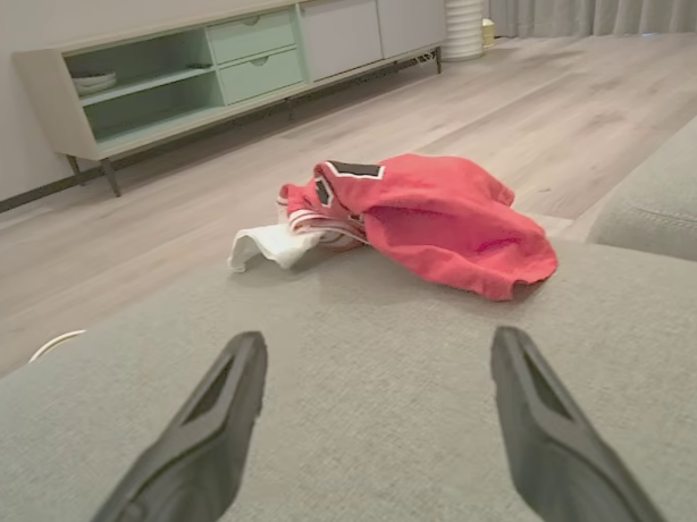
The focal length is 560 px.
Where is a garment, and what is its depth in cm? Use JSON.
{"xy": [422, 204], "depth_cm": 37.3}
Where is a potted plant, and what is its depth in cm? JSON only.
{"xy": [463, 49], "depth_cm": 329.4}
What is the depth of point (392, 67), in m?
3.309
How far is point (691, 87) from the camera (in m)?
2.135
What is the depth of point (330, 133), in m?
2.302
